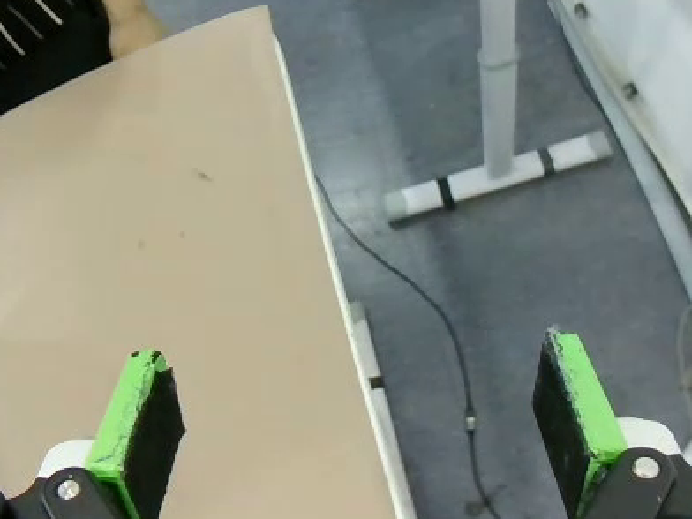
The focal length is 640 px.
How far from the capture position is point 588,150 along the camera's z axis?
4.240 ft

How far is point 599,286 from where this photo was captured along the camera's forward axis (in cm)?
121.9

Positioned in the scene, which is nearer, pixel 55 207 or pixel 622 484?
pixel 622 484

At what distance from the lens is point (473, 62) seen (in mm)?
1472

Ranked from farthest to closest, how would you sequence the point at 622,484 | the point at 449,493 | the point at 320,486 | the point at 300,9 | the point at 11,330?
the point at 300,9 → the point at 449,493 → the point at 11,330 → the point at 320,486 → the point at 622,484

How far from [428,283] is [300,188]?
89.9 centimetres

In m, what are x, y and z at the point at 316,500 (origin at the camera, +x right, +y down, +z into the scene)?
(-0.018, 0.144, 0.367)

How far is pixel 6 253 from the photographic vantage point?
46.9cm

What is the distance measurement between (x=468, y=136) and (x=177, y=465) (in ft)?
3.787

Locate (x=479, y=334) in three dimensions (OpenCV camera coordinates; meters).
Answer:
(0.262, 0.150, 1.247)

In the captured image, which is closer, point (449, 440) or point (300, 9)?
point (449, 440)

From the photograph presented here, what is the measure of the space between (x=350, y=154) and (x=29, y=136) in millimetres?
995

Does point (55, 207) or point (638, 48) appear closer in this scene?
point (55, 207)

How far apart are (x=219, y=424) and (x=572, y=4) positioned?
1.404m

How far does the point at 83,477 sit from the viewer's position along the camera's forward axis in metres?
0.093

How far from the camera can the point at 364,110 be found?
148.2cm

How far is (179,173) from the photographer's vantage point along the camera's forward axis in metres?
0.454

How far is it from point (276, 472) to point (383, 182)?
107.6 centimetres

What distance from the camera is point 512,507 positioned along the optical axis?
3.708 feet

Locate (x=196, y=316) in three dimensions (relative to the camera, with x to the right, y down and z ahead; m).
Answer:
(-0.099, 0.039, 0.418)

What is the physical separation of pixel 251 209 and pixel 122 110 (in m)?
0.152

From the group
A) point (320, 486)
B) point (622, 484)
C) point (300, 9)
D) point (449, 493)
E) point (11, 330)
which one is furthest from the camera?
point (300, 9)

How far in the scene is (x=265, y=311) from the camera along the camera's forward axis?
408 mm
